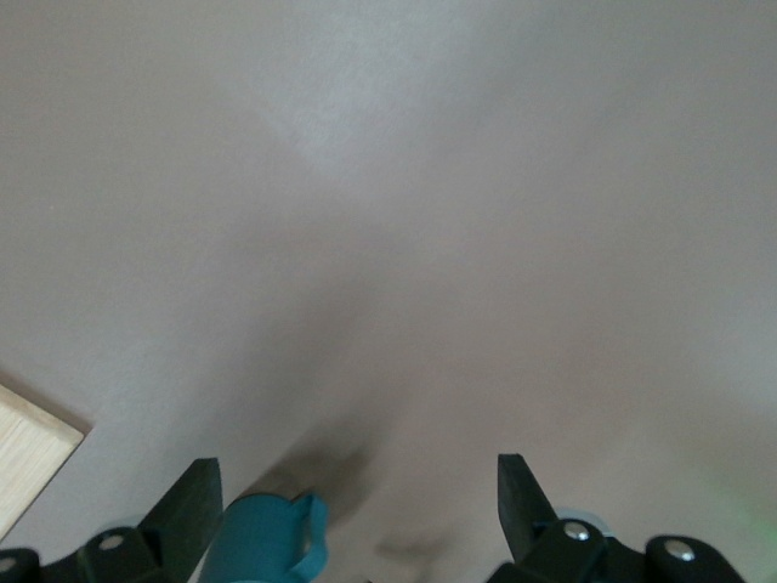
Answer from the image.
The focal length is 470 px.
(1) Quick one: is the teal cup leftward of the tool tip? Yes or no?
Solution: Yes
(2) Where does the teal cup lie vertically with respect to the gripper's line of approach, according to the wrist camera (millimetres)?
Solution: Down: 140mm
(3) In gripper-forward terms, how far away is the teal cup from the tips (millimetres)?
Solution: 162mm
